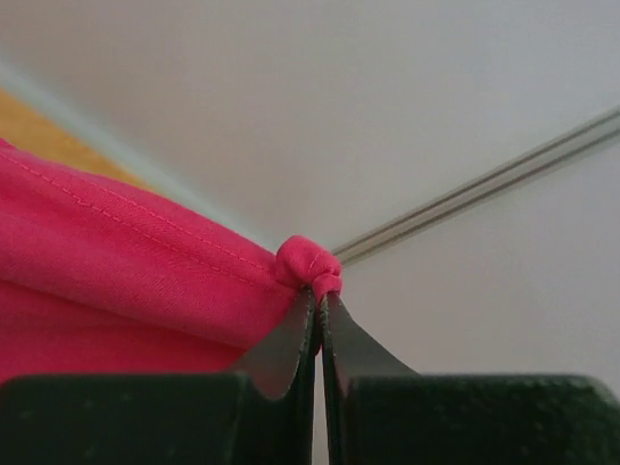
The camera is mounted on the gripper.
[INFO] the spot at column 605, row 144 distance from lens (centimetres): 54.2
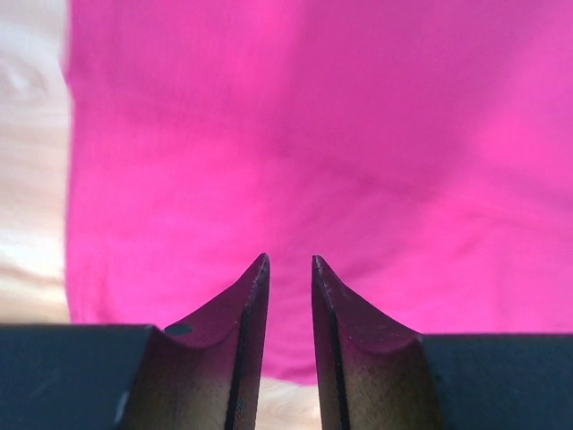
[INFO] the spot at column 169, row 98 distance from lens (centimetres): 18.8
